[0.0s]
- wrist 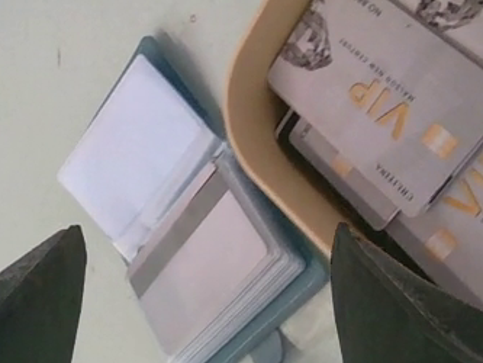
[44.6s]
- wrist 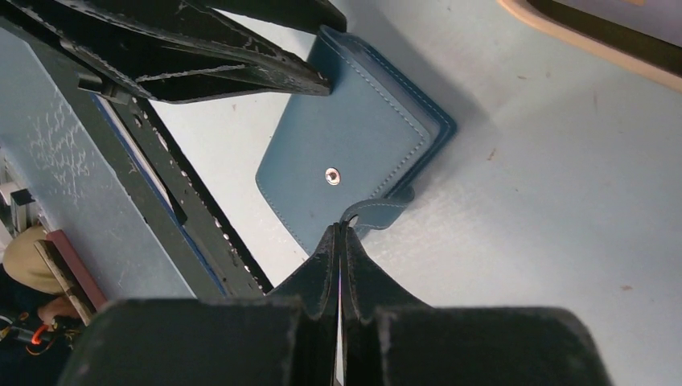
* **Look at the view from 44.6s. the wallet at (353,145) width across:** 7.2 cm
